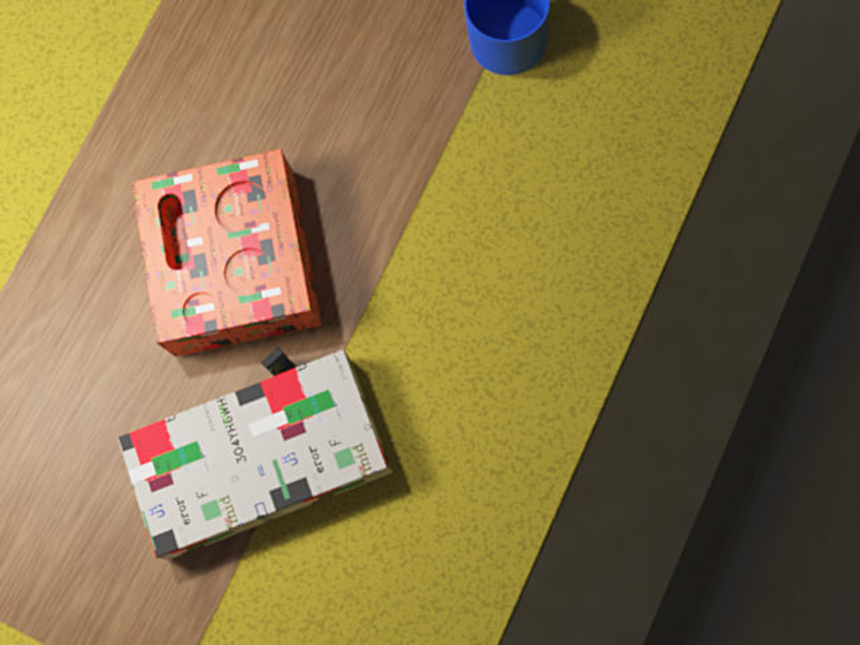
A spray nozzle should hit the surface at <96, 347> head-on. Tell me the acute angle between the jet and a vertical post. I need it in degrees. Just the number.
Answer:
0
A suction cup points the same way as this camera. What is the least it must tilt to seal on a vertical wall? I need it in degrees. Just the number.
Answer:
76
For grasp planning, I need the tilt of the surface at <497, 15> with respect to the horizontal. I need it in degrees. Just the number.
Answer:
0
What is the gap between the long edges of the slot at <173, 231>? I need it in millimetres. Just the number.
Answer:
21
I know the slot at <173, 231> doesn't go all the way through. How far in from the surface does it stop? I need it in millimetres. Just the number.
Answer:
34
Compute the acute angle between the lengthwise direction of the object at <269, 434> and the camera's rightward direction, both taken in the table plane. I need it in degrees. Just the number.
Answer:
21
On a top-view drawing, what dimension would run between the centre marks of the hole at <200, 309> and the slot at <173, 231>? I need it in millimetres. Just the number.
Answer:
74
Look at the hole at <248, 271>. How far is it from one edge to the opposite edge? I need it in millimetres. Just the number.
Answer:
42
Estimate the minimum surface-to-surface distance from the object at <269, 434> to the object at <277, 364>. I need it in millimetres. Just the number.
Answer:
5
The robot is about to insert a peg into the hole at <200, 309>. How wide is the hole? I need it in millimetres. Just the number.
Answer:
31
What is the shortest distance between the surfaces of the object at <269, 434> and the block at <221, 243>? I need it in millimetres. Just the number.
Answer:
37
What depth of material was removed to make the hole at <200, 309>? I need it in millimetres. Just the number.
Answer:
4
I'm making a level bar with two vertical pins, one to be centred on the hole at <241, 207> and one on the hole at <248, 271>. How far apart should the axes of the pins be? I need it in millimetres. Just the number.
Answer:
58
